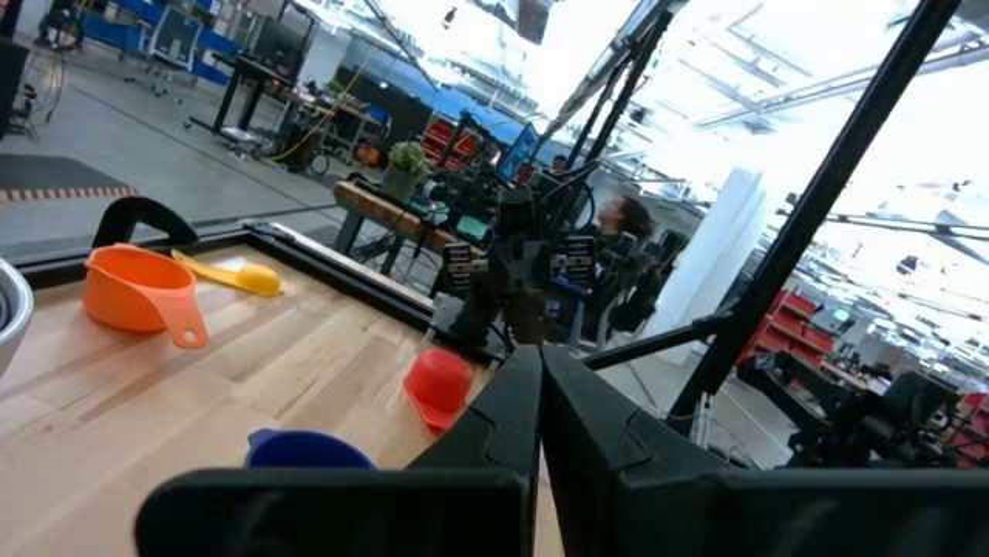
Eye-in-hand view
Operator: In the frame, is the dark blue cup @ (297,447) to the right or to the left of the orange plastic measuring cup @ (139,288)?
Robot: right
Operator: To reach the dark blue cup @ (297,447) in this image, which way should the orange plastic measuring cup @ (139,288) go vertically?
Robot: down
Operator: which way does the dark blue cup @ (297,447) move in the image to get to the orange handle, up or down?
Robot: up
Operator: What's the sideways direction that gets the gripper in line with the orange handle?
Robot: left
